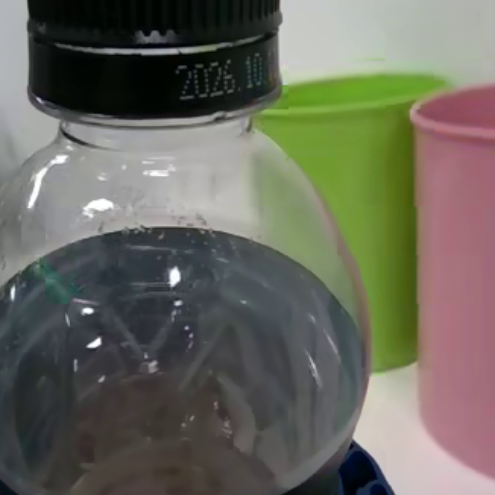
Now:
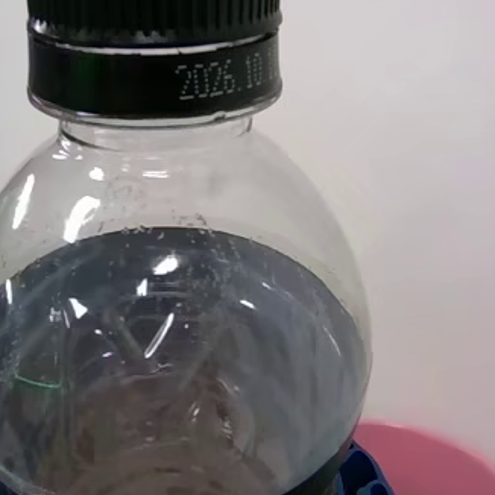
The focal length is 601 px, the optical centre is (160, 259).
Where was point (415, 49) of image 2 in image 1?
out of view
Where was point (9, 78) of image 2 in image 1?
out of view
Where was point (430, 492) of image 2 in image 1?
out of view
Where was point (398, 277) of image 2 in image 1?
out of view
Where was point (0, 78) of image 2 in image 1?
out of view
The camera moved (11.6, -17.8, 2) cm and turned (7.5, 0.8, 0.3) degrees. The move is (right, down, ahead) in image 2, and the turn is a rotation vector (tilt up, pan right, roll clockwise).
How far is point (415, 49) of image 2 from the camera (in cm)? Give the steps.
Match in image 1: out of view, so can't triangulate
Estimated depth: about 33.1 cm
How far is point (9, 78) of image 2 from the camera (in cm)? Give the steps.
Match in image 1: out of view, so can't triangulate
Estimated depth: about 86.6 cm
